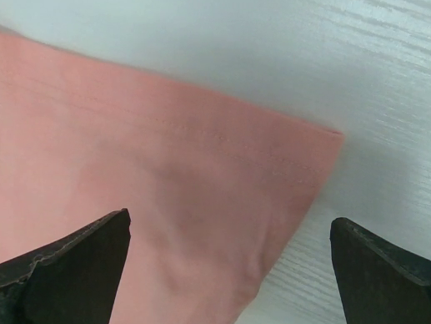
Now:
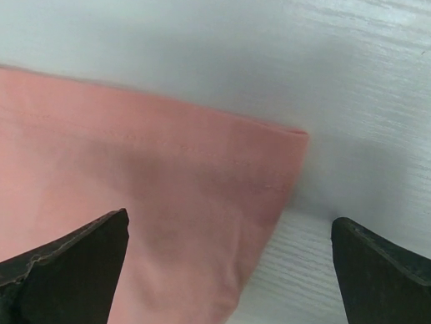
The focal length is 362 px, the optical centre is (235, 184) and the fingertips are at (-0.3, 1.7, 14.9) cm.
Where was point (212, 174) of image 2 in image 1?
[247, 166]
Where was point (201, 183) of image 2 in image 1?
[235, 173]
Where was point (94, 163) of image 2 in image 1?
[134, 146]
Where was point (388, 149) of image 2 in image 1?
[417, 156]
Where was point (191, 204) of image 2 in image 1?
[223, 193]
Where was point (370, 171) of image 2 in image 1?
[398, 175]
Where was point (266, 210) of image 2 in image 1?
[295, 204]
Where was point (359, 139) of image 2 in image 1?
[391, 143]
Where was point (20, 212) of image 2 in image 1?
[57, 189]
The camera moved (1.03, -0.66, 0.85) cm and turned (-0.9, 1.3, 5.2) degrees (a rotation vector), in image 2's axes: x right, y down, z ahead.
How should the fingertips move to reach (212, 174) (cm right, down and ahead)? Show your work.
Same point in image 1: (247, 166)
Lens distortion: small
Without the rotation = (247, 166) rotated by (0.9, -1.3, -5.2) degrees = (237, 160)
Shift in x = 237 - 212 = 25 px
Pixels from centre = 237 - 235 = 2 px
Depth = (focal length · move right - pixels from centre · move ahead) / shift = (362 · 1.03 - 2 · 0.85) / 25 = (372.86 - 1.7) / 25 = 371.16 / 25 = 14.8 cm
Right of the camera = (x - centre x) · depth / focal length = (212 - 235) · 14.8 / 362 = -0.9 cm
Down from the camera = (y - centre y) · depth / focal length = (174 - 184) · 14.8 / 362 = -0.4 cm
From the fingertips = (right, down, depth) - fingertips = (-0.9, -0.4, 14.8) - (-0.3, 1.7, 14.9) = (-0.6, -2.1, -0.1) cm
Would closing now pinch that exact spot? maybe
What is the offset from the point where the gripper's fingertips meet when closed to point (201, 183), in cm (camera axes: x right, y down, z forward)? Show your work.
Same point in image 1: (235, 173)
Lens distortion: small
Without the rotation = (235, 173) rotated by (0.9, -1.3, -5.2) degrees = (226, 168)
Shift in x = 226 - 201 = 25 px
Pixels from centre = 226 - 235 = -9 px
Depth = (focal length · move right - pixels from centre · move ahead) / shift = (362 · 1.03 - (-9) · 0.85) / 25 = (372.86 - (-7.65)) / 25 = 380.51 / 25 = 15.2 cm
Right of the camera = (x - centre x) · depth / focal length = (201 - 235) · 15.2 / 362 = -1.4 cm
Down from the camera = (y - centre y) · depth / focal length = (183 - 184) · 15.2 / 362 = 0.0 cm
From the fingertips = (right, down, depth) - fingertips = (-1.4, 0.0, 15.2) - (-0.3, 1.7, 14.9) = (-1.1, -1.7, 0.3) cm
Would closing now pinch that exact spot? maybe
